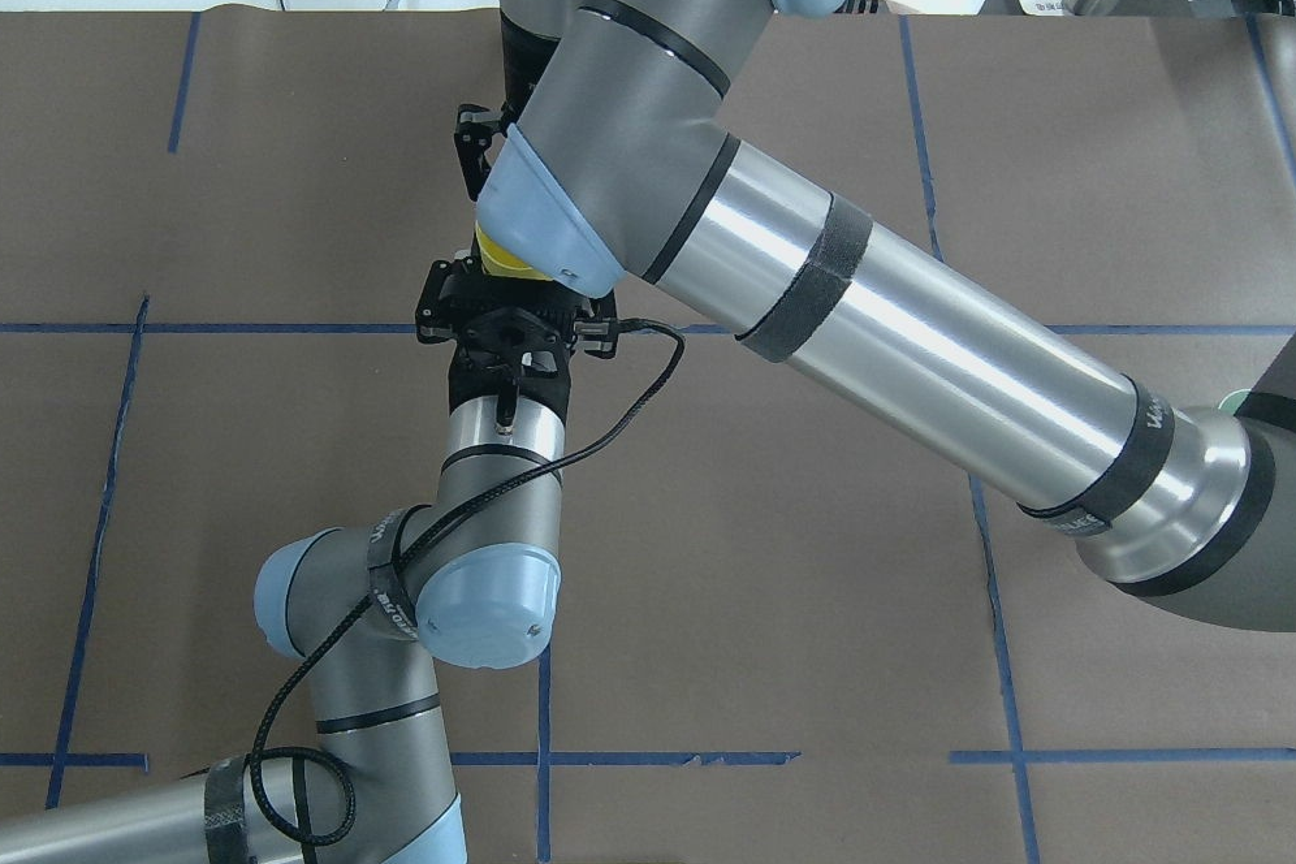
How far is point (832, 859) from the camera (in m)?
0.732
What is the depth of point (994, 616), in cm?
79.7
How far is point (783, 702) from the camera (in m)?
0.775
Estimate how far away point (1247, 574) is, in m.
0.402
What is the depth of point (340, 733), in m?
0.529
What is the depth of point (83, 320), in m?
0.897
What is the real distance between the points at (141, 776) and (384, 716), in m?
0.355
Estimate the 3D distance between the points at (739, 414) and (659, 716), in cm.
28.9
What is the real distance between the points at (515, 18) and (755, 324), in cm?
22.0
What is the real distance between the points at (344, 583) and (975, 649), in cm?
55.8
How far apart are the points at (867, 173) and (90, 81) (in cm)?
85.1
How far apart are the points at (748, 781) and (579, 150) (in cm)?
57.0
